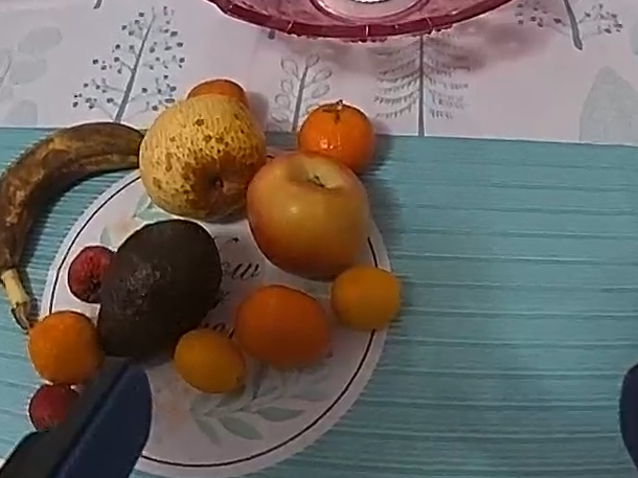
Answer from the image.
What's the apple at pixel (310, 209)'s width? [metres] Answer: 0.061
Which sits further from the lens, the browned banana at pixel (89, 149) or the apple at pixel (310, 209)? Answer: browned banana
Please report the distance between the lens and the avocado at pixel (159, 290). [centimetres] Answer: 29.5
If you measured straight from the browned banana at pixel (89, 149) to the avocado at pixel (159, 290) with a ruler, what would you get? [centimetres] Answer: 13.2
